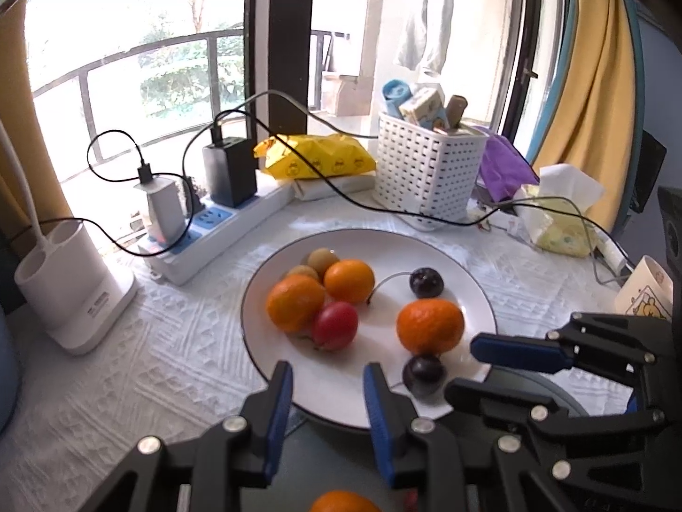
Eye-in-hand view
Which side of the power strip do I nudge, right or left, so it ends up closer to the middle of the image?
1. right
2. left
2
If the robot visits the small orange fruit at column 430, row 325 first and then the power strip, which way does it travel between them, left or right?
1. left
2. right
1
